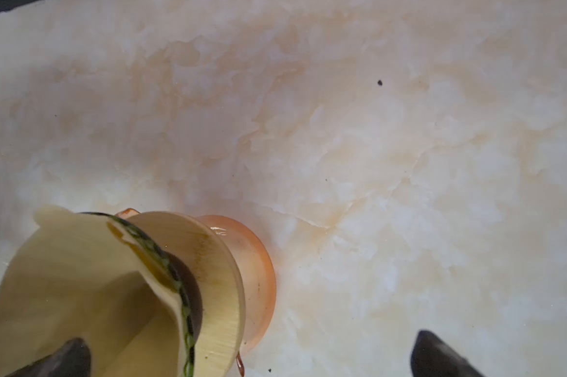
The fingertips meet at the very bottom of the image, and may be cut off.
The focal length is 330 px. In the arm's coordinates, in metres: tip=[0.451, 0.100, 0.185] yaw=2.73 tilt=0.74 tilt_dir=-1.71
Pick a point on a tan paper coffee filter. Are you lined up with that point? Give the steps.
Tan paper coffee filter: at (85, 286)
Going straight down, the gripper lands at: (299, 287)
Error right in the image ~ -0.091 m
Error up in the image ~ 0.011 m
Image right, in the arm's axes = (cos(yaw), sin(yaw)) = (cos(2.73), sin(2.73)) = (-0.916, 0.400)
Image up, in the arm's axes = (-sin(yaw), cos(yaw)) = (-0.400, -0.916)
Move = error right * image right + error up * image up = -0.091 * (-0.916, 0.400) + 0.011 * (-0.400, -0.916) = (0.079, -0.046) m
Target = tip + move = (0.451, 0.100) + (0.079, -0.046) = (0.530, 0.054) m
Length of the move = sqrt(0.079**2 + (-0.046)**2) = 0.091 m
Lined up (within 0.02 m)? 0.091 >= 0.02, so no
